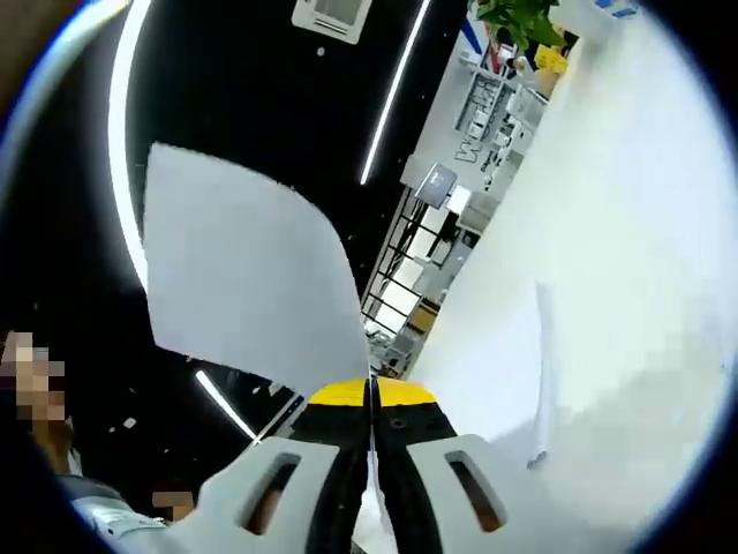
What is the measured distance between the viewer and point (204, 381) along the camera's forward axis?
8.923ft

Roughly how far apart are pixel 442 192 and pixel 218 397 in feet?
15.641

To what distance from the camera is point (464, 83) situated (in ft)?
11.770

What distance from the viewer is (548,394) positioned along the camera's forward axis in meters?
0.126

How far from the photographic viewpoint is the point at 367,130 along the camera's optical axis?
3213 millimetres

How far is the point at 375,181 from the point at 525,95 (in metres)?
3.492

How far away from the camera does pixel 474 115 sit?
3814mm

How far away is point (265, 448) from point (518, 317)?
0.315 meters

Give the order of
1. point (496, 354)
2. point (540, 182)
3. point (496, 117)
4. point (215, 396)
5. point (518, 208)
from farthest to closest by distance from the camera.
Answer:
point (496, 117), point (215, 396), point (518, 208), point (540, 182), point (496, 354)

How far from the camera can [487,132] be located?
3871 mm

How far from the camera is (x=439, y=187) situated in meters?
2.956

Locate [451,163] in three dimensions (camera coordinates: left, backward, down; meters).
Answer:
(-1.774, -4.704, -2.407)

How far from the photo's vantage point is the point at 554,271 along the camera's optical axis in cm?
23.3

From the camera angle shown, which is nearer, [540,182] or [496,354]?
[496,354]

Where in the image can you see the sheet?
(249,277)

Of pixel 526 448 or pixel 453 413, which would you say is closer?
pixel 526 448

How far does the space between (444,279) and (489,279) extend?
2.657 m

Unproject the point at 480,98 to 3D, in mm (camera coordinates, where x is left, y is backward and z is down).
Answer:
(-2227, -3590, -3538)
